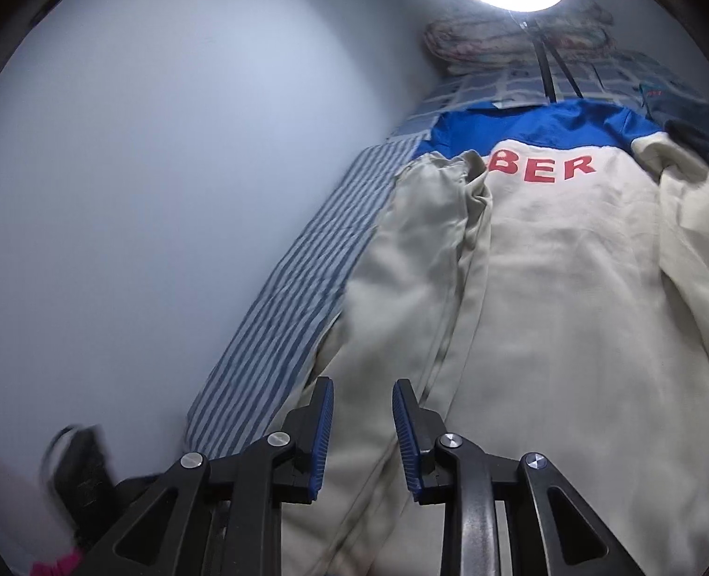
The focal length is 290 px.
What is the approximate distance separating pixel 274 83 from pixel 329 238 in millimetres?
400

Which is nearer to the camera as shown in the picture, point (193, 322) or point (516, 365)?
point (516, 365)

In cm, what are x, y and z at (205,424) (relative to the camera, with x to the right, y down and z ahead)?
(-24.9, 22.2, 39.6)

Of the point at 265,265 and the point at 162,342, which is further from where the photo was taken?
the point at 265,265

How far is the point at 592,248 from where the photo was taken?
0.687ft

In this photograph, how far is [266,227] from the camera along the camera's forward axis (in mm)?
532

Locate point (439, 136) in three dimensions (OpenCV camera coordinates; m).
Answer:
(0.163, -0.297, 0.491)

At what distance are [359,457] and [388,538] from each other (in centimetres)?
7.8

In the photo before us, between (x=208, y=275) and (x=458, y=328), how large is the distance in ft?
1.317

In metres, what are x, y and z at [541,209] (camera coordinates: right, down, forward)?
(0.211, -0.093, 0.271)

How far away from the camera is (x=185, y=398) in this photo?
412 mm

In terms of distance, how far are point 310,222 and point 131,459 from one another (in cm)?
58.9

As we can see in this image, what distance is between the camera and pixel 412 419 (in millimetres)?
88

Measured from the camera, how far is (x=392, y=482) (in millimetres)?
192

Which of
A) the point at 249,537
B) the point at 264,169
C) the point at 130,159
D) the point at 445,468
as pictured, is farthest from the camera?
the point at 264,169

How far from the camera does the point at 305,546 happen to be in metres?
0.172

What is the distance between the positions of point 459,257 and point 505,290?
63 mm

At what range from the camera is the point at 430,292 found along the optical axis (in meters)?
0.288

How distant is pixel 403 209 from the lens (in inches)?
14.69

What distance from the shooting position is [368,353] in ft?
0.940

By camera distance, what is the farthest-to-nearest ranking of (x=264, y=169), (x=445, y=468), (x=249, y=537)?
(x=264, y=169), (x=445, y=468), (x=249, y=537)

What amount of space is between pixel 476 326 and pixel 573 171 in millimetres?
251

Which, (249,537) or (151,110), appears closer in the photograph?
(249,537)
